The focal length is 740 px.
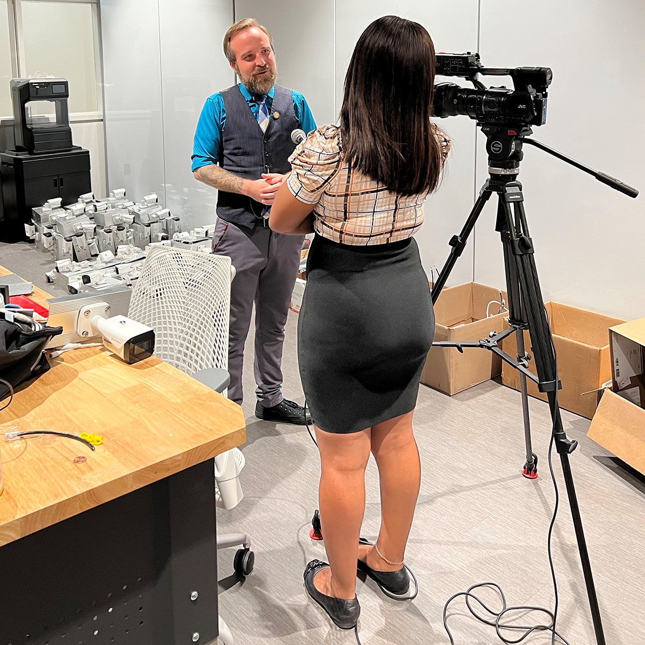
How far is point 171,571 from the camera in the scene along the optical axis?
1438 mm

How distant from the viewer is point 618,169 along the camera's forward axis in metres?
3.05

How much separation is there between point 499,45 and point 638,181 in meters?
0.94

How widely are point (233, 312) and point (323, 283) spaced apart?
1.09 meters

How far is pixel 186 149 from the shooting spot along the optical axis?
521 centimetres

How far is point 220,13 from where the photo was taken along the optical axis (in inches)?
196

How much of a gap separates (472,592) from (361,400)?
726mm

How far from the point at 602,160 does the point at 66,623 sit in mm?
2694

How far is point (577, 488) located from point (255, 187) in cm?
150

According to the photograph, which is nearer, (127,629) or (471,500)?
(127,629)

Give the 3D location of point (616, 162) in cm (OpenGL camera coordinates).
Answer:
(121, 66, -305)

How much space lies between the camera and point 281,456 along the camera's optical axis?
107 inches

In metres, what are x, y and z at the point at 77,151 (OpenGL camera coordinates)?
(-1.74, 1.21, -5.27)

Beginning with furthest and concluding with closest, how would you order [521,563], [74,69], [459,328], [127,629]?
[74,69] > [459,328] > [521,563] > [127,629]

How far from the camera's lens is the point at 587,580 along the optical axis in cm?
179

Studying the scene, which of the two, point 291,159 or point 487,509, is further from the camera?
point 487,509

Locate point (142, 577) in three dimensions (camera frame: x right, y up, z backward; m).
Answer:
(-0.34, -0.48, -1.41)

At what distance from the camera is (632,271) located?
3.08 m

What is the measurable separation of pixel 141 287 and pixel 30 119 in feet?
11.2

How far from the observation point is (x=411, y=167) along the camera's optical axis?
1555 mm

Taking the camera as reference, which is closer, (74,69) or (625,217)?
(625,217)

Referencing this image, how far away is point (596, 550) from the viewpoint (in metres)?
2.21

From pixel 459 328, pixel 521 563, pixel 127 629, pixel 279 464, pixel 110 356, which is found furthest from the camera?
pixel 459 328
